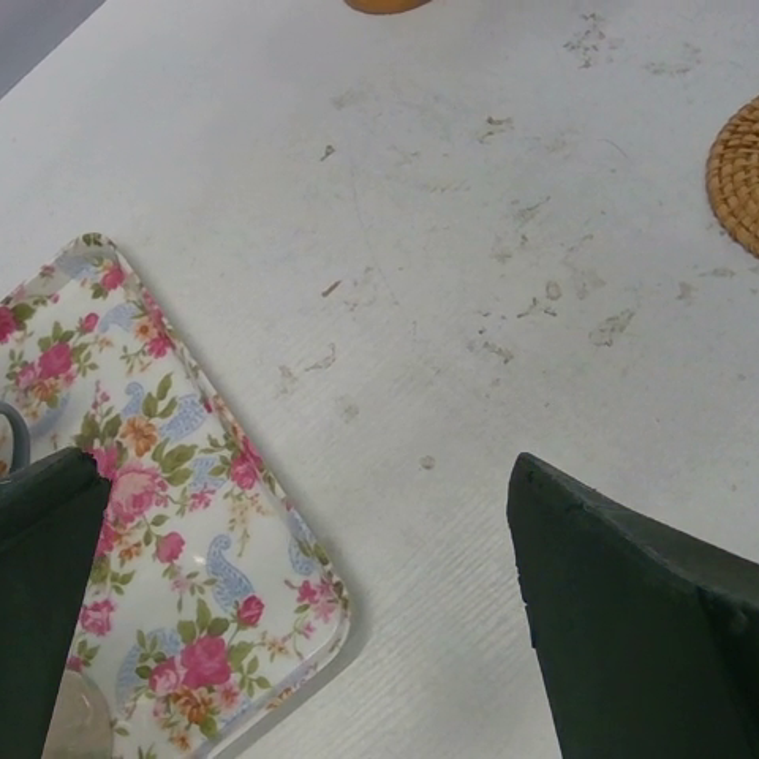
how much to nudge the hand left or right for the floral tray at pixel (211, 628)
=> Left 4.6 centimeters.
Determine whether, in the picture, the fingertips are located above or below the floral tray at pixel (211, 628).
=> Above.
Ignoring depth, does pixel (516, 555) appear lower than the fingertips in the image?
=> Yes.
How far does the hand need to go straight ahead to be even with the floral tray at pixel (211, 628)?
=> 3.1 centimeters.
